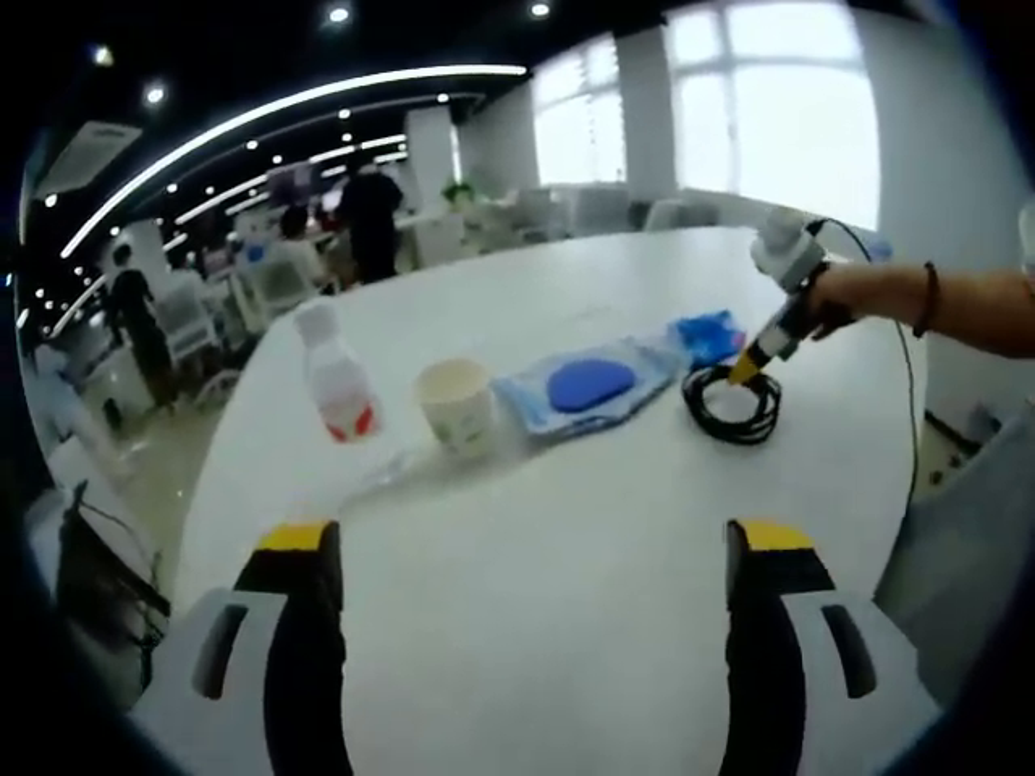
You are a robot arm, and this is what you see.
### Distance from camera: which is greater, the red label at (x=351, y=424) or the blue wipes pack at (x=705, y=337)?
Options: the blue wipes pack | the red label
the blue wipes pack

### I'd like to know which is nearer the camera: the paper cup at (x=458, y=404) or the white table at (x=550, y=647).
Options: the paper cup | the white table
the white table

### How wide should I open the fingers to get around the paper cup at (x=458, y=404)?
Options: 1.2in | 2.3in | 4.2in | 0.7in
2.3in

